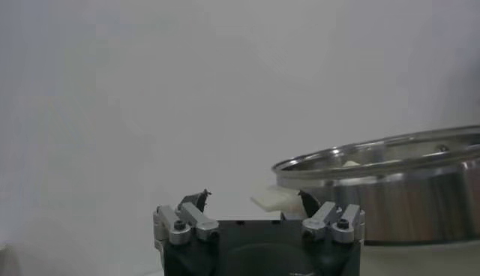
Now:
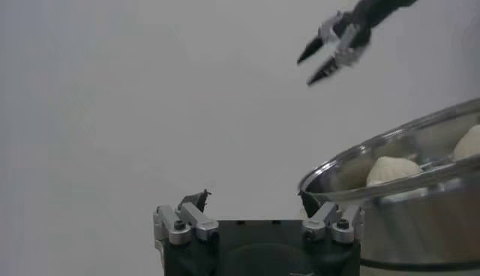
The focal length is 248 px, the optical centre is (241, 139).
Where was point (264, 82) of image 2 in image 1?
[263, 74]
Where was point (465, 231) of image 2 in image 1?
[393, 214]
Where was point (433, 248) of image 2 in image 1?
[367, 226]
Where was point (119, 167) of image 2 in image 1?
[106, 119]
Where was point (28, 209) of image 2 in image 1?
[4, 137]
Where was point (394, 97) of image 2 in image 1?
[375, 119]
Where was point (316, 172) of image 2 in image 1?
[292, 162]
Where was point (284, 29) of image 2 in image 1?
[293, 31]
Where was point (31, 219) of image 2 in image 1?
[6, 147]
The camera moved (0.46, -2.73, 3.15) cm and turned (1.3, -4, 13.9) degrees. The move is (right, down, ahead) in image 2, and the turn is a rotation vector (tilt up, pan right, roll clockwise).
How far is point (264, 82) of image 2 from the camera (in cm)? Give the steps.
Same point in image 1: (263, 74)
Lens distortion: small
Corrected for the turn = (263, 74) rotated by (-1.3, 4, -13.9) degrees = (265, 74)
Parallax in y = 74 − 82 = -8 px, too small to triangulate
Depth ≈ 64.6 cm
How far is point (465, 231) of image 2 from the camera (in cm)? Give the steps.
Same point in image 1: (393, 214)
Lens distortion: small
Corrected for the turn = (393, 214) rotated by (-1.3, 4, -13.9) degrees = (434, 181)
Parallax in y = 181 − 231 = -50 px
Pixels from centre = 181 − 139 = 42 px
Depth = (focal length × move down − pixels from centre × move ahead) ÷ parallax = (248 × (-2.73) − 42 × 3.15) ÷ (-50) = (-677.04 − 132.3) ÷ (-50) = -809.34 ÷ (-50) = 16.2 cm
